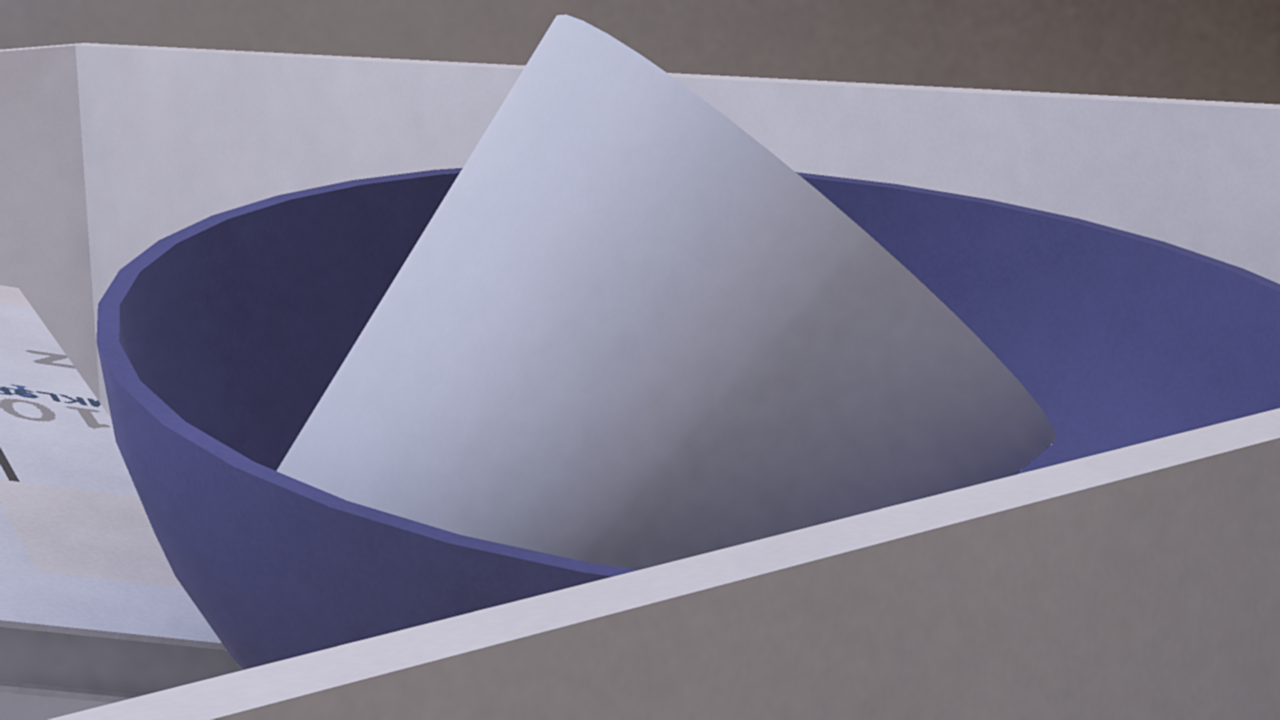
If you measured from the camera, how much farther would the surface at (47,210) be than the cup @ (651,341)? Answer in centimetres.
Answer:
Roughly 48.0 cm
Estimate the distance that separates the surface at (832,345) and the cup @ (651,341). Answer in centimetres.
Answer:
Roughly 2.2 cm
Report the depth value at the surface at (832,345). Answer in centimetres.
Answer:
Roughly 34.7 cm
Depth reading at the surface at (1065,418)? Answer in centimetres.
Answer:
Roughly 47.5 cm
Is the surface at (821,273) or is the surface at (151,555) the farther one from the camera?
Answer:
The surface at (151,555)
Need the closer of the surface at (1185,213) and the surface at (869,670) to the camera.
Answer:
The surface at (869,670)
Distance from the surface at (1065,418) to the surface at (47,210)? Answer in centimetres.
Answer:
Roughly 43.1 cm
